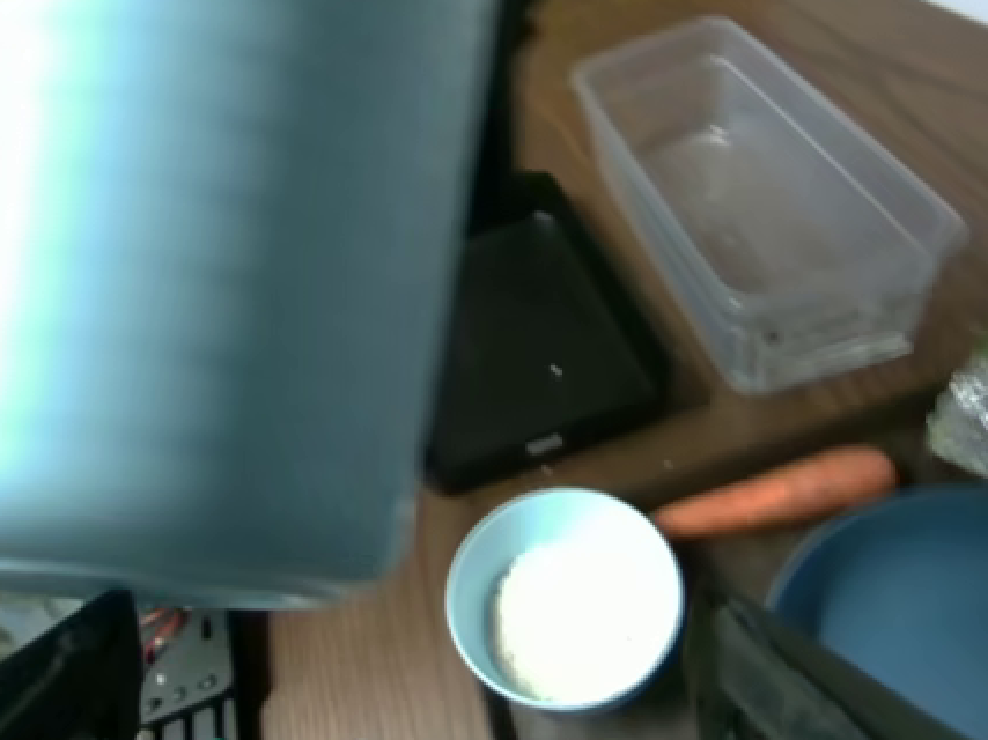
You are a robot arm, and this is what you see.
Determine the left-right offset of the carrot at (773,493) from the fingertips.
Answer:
20 cm to the right
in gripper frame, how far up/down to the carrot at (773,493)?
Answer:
16 cm down
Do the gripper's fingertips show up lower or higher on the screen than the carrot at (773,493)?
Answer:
Lower
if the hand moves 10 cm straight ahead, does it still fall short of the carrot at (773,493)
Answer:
Yes
